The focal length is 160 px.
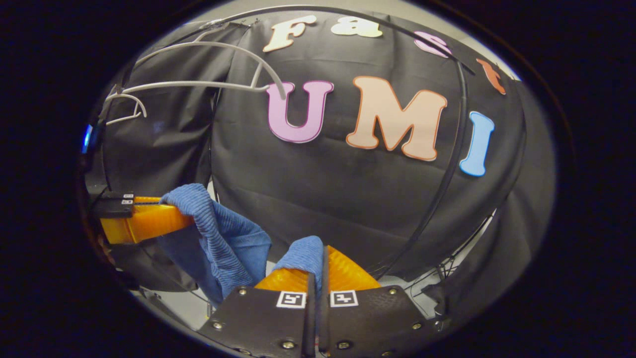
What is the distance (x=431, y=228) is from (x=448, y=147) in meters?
0.388

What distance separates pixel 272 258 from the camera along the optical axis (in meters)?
0.910

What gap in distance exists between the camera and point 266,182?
26.67 inches

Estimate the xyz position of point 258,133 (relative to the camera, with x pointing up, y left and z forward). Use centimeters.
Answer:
(24.4, 26.5, 62.1)

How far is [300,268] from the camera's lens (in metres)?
0.092

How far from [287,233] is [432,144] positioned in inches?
30.91

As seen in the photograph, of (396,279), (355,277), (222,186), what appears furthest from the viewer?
(396,279)

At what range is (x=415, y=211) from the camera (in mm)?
545

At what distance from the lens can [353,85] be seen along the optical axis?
0.448m

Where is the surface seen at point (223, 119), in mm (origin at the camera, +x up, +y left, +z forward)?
(372, 495, 647)

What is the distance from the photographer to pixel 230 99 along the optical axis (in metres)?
0.602

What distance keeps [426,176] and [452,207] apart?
21.1cm

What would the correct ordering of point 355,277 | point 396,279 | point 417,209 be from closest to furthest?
point 355,277 < point 417,209 < point 396,279

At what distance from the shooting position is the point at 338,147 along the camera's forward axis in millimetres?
550

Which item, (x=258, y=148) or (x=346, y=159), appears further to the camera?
(x=258, y=148)

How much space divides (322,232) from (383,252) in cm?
33.0

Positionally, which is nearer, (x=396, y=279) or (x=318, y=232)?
(x=318, y=232)

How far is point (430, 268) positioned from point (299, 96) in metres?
1.457

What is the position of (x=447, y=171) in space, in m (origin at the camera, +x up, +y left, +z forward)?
(0.021, -0.209, 0.194)

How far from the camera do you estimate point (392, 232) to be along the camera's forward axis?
603mm

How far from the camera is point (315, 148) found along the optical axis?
0.574 m

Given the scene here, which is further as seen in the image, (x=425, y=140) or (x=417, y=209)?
(x=417, y=209)

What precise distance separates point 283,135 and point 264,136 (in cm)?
9.7
